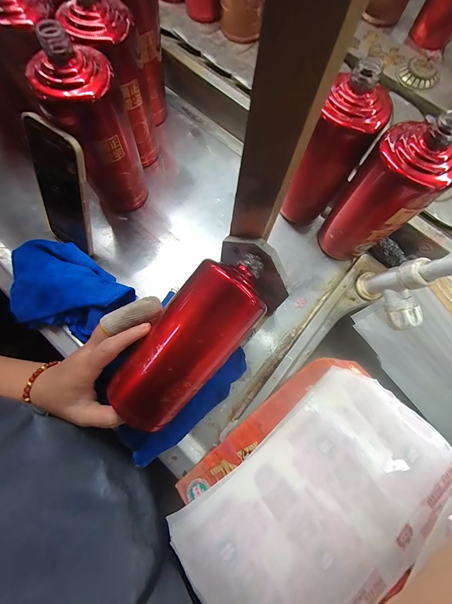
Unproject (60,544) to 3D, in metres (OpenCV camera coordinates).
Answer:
(-0.123, 0.180, 0.184)

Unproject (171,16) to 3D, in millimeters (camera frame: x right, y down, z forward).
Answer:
(-98, -517, 448)

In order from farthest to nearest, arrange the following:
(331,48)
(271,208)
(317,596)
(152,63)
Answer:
(152,63) > (317,596) > (271,208) > (331,48)

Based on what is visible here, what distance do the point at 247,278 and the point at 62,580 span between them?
0.871ft

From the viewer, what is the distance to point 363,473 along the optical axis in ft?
0.975

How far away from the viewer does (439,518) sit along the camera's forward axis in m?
0.292

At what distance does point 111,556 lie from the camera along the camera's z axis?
0.661 feet

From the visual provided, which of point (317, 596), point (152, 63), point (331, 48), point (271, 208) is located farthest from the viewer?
point (152, 63)

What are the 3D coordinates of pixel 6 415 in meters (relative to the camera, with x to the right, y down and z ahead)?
(-0.198, 0.103, 0.223)

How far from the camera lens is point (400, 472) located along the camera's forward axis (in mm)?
299

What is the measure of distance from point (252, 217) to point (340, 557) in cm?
37.6

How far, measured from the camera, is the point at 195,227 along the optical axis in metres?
0.405

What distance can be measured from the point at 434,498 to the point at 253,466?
0.225 metres

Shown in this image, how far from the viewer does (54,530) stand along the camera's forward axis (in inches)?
7.37

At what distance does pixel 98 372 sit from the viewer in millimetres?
248

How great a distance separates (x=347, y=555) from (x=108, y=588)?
0.248 metres

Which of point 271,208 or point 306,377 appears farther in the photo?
point 306,377

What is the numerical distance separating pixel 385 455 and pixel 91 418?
340 millimetres

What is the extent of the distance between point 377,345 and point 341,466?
18.9cm

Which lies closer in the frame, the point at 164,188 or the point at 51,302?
the point at 51,302

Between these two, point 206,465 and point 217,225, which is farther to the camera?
point 217,225

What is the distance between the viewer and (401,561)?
10.76 inches

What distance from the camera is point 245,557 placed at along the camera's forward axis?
266 mm
